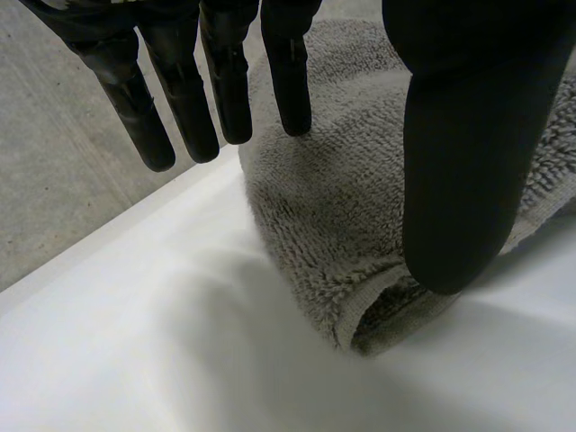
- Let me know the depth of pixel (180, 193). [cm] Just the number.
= 53.0
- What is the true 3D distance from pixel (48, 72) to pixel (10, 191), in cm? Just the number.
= 17.6
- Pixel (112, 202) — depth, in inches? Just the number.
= 22.0
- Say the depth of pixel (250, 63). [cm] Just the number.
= 69.2
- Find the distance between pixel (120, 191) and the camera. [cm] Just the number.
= 56.5
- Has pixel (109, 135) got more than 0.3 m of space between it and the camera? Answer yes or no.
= Yes
